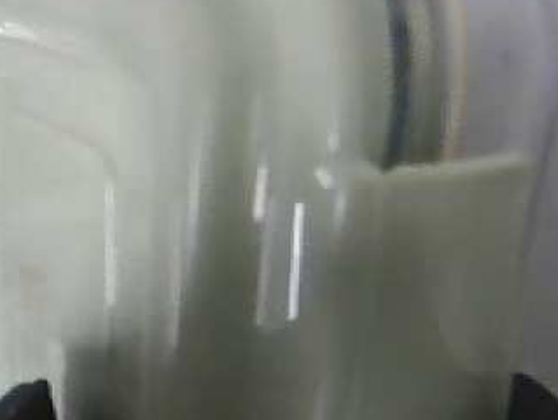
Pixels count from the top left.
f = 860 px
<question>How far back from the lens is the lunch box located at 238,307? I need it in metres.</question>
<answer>Roughly 0.086 m from the viewpoint.</answer>
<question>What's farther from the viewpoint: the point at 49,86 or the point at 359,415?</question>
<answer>It's the point at 49,86.</answer>
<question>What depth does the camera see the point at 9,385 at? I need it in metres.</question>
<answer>0.138 m, roughly.</answer>
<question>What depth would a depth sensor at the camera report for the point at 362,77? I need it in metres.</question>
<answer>Close to 0.075 m.</answer>
